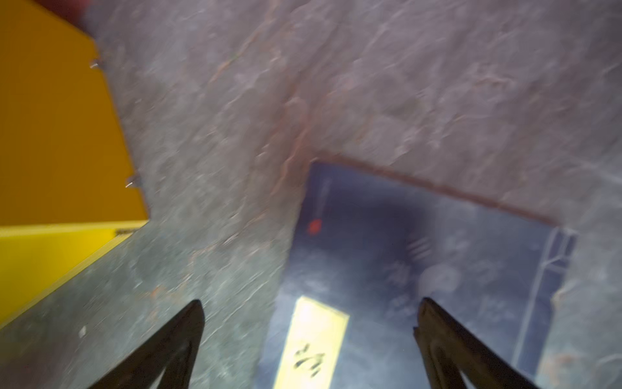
Is the yellow label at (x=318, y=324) at a distance of less than 9 centimeters from the tips of the gripper fingers? -> Yes
